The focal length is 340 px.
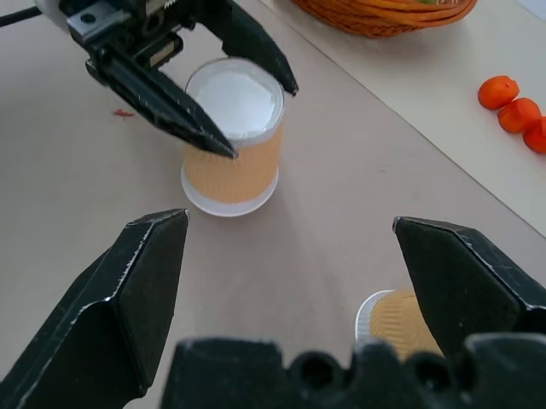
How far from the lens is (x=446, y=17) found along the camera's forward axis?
1.145 feet

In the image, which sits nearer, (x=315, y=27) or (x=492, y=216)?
(x=492, y=216)

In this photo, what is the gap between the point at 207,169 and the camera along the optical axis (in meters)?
0.203

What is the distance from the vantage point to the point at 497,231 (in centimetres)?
32.8

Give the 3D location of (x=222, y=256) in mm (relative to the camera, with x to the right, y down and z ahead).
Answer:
(-33, 38, 246)

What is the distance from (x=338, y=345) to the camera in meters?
0.241

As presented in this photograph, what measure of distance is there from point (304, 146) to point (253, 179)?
11.6 centimetres

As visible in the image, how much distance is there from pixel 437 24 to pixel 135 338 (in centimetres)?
40.8

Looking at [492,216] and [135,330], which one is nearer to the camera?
[135,330]

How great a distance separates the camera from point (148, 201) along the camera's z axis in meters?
0.249

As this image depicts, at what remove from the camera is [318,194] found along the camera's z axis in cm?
29.2

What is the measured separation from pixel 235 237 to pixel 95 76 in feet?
0.466

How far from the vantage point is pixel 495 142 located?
0.385 m

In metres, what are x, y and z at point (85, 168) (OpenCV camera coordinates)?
(-0.134, -0.026, 0.248)

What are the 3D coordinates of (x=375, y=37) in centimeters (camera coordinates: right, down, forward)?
(12.9, -20.0, 40.3)

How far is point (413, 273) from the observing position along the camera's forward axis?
94mm

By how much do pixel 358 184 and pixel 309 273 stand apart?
0.100 metres

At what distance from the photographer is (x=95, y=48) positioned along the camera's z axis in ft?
0.466

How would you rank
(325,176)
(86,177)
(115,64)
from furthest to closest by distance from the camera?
(325,176) > (86,177) > (115,64)

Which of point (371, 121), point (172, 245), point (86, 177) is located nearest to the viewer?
point (172, 245)

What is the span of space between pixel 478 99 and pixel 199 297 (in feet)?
1.325

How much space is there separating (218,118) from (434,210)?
24.0 centimetres

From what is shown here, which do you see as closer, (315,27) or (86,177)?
(86,177)
